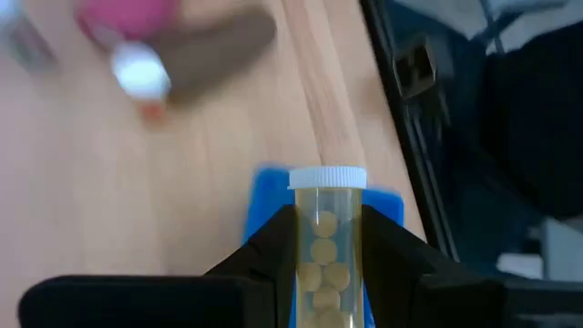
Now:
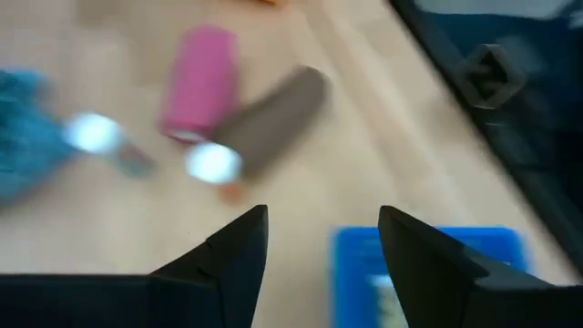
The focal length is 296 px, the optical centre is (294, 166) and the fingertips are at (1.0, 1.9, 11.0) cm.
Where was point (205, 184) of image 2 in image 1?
[126, 97]
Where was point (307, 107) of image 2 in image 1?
[251, 48]
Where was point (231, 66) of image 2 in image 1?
out of view
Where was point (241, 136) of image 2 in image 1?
[174, 58]
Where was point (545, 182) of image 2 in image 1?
[426, 168]
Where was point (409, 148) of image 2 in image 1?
[336, 114]
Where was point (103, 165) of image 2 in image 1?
out of view
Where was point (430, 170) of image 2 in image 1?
[348, 137]
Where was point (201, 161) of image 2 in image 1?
[126, 70]
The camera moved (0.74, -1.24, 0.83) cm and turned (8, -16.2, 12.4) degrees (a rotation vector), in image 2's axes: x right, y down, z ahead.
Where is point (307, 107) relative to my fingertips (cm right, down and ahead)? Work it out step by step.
Match in image 1: (251, 48)
Lens distortion: small, but the parallax is too slight for a reliable depth
Depth ~ 25.9 cm
Right of the camera = (x - centre x) * depth / focal length = (307 - 294) * 25.9 / 296 = 1.1 cm
Down from the camera = (y - centre y) * depth / focal length = (107 - 166) * 25.9 / 296 = -5.2 cm
Offset = (right, down, depth) - fingertips = (1.1, -5.2, 25.9) - (1.0, 1.9, 11.0) = (0.1, -7.1, 14.9) cm
Between the fingers? no
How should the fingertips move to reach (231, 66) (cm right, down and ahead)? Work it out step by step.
Match in image 1: out of view, so can't triangulate
Depth ~ 28.1 cm
Right of the camera = (x - centre x) * depth / focal length = (231 - 294) * 28.1 / 296 = -6.0 cm
Down from the camera = (y - centre y) * depth / focal length = (66 - 166) * 28.1 / 296 = -9.5 cm
Offset = (right, down, depth) - fingertips = (-6.0, -9.5, 28.1) - (1.0, 1.9, 11.0) = (-7.0, -11.4, 17.1) cm
Between the fingers? no
